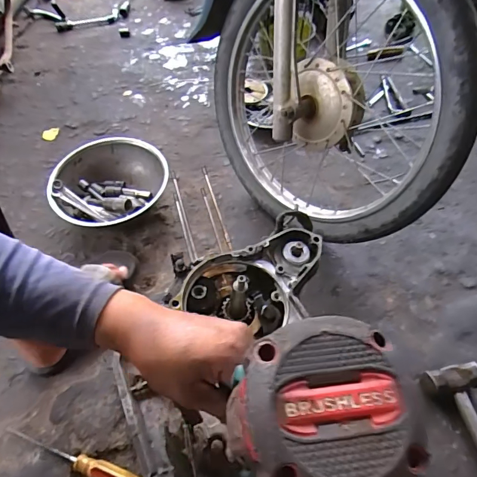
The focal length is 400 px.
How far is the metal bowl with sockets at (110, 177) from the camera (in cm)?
94.8
